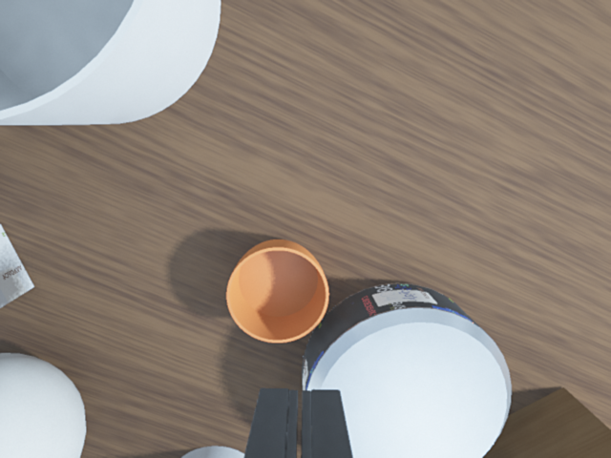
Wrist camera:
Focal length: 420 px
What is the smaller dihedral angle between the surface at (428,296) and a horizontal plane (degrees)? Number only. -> 90
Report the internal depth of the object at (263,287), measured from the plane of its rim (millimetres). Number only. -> 18
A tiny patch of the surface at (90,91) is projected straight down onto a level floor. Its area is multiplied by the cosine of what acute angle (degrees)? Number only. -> 90
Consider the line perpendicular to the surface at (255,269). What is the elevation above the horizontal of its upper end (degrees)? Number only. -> 90
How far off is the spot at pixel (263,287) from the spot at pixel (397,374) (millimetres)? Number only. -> 66
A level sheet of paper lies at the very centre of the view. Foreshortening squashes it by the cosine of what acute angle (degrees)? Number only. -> 14
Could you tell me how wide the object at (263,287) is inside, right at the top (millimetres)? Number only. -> 38
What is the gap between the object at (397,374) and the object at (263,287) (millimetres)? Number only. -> 7
